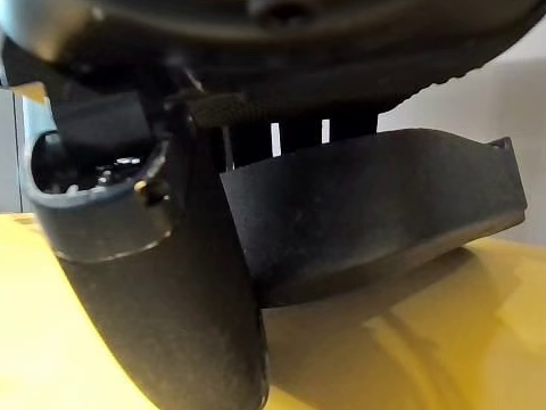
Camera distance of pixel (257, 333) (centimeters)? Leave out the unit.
7.3

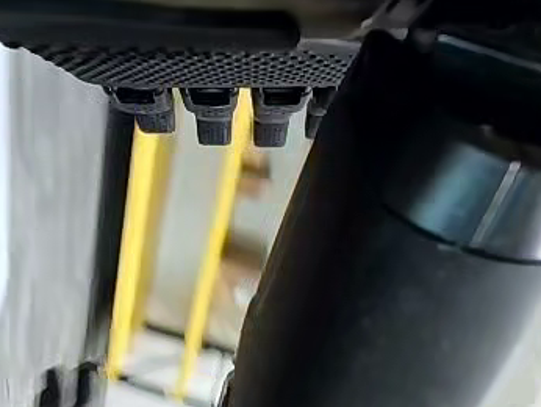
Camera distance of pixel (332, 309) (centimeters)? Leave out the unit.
6.9

